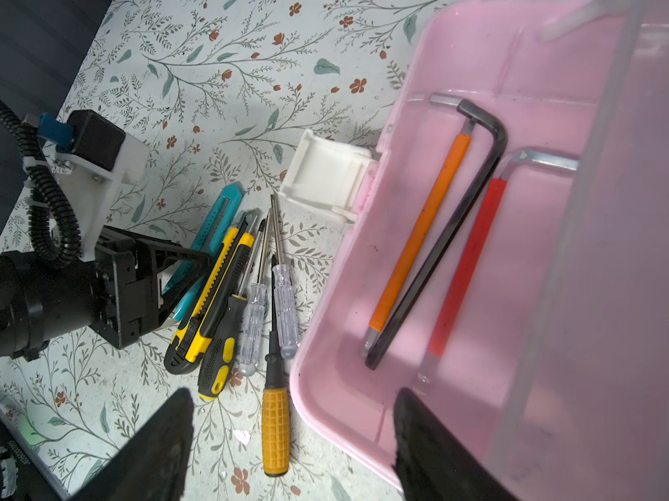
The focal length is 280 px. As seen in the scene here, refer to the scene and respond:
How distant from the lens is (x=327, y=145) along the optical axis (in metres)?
0.195

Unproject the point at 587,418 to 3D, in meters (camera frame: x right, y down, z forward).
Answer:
(0.147, 0.093, 0.192)

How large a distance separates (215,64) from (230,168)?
0.496 ft

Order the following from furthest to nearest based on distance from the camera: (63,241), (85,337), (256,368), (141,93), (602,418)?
(141,93) > (85,337) > (256,368) > (602,418) > (63,241)

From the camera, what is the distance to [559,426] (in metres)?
0.194

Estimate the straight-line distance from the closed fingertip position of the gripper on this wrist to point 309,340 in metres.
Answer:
0.074

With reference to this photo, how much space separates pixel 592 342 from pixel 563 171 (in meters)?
0.108

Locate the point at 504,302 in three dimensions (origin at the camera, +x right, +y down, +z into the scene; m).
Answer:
(0.115, 0.034, 0.214)

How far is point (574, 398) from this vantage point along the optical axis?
0.641 feet

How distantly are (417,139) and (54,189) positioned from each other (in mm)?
262

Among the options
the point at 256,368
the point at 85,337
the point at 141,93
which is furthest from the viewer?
the point at 141,93

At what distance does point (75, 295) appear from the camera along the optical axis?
16.5cm

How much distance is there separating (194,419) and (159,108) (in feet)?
1.178

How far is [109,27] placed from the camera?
424 millimetres

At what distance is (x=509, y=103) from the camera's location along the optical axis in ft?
0.794

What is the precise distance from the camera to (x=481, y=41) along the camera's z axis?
21.0cm

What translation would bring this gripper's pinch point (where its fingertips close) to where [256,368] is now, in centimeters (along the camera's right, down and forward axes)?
(-5.5, 5.0, 15.0)

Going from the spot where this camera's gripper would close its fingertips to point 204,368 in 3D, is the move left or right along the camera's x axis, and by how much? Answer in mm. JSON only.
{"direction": "left", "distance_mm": 95}

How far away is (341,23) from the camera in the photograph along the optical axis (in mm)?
306

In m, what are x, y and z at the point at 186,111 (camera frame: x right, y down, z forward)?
(-0.191, -0.168, 0.335)

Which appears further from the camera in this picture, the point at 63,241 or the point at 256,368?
the point at 256,368

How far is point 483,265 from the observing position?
222 mm

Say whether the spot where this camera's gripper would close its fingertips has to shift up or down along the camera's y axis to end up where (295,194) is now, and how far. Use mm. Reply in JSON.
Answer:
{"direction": "up", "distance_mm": 85}

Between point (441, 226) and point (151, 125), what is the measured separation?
0.375m

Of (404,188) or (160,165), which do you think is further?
(160,165)

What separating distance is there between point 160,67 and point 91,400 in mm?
412

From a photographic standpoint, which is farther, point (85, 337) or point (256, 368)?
point (85, 337)
